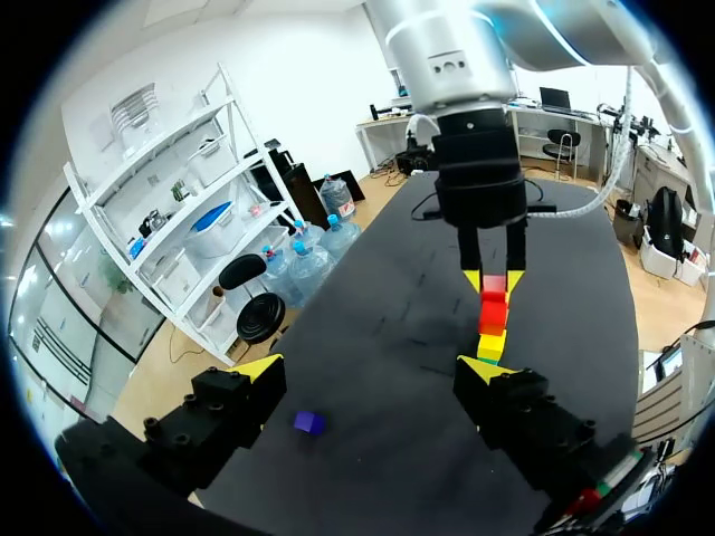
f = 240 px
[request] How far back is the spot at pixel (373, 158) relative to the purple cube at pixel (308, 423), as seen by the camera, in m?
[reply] 2.52 meters
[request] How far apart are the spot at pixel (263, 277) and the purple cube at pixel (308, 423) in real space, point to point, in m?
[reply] 1.20 meters
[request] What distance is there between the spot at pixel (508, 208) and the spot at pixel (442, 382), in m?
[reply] 0.27 meters
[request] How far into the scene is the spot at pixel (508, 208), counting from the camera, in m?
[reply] 0.13 meters
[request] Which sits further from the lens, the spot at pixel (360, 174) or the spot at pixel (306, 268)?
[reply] the spot at pixel (360, 174)
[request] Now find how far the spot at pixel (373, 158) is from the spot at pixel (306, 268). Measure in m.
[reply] 2.17 meters
